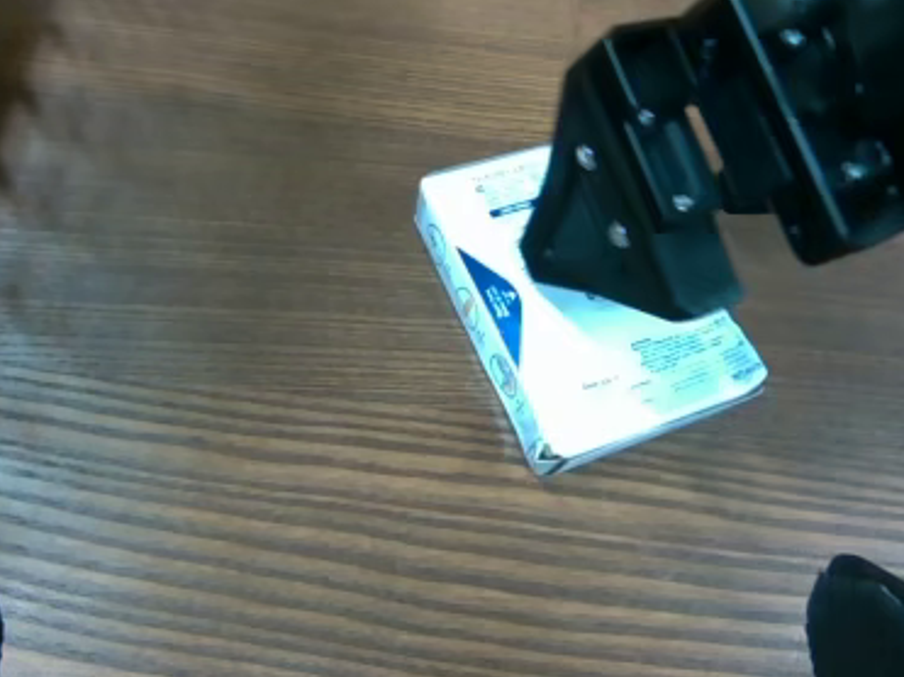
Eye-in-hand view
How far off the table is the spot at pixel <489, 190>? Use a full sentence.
Measured up from the table, the spot at pixel <489, 190> is at 1.0in.

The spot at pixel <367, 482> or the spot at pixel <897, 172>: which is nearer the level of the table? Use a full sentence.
Of the spot at pixel <367, 482> and the spot at pixel <897, 172>, the spot at pixel <367, 482> is lower.

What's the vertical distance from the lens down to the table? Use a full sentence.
The camera is 9.5in above the table.

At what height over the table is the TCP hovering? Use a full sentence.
The tool tip's height over the table is 5.5in.

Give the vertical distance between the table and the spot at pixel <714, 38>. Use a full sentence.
Relative to the table, the height of the spot at pixel <714, 38> is 4.9in.

